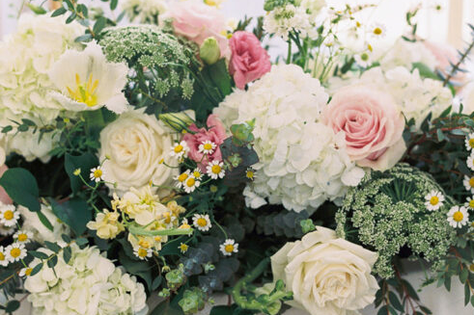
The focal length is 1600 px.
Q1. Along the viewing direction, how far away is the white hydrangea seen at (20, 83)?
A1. The white hydrangea seen at (20, 83) sits about 1.57 m away.

